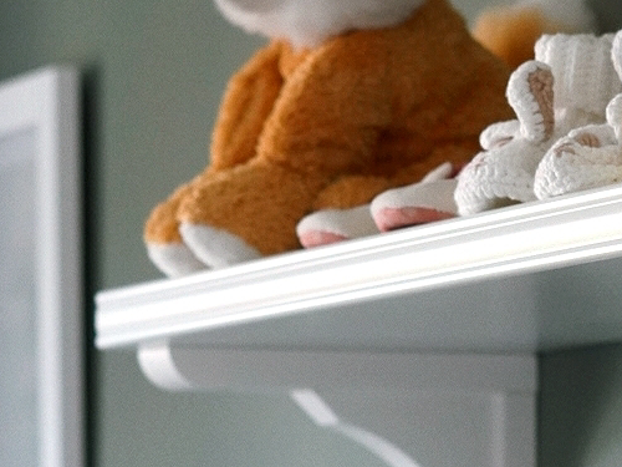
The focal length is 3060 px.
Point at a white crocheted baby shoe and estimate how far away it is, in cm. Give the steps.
Position in the image: (511, 145)
Edges: (477, 213), (557, 34)
Apparent size = sqrt((557 - 477)**2 + (213 - 34)**2) = 196 px
Real size ~ 8.8 cm
Depth = focal length * real size / apparent size = 3060 * 8.8 / 196 = 137.4 cm
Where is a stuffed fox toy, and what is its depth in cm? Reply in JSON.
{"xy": [326, 54], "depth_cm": 157.8}
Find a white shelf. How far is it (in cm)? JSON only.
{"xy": [524, 275], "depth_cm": 130.0}
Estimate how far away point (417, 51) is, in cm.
158.1
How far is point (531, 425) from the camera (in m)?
1.637
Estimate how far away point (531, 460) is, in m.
1.636
